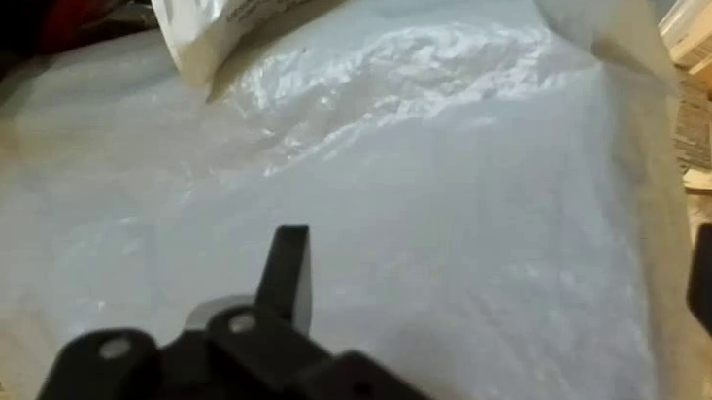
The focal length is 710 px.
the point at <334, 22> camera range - 24.2 cm
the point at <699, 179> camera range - 54.0 cm
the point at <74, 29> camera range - 31.3 cm
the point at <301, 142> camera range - 23.4 cm
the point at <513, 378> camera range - 17.1 cm
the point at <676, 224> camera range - 19.5 cm
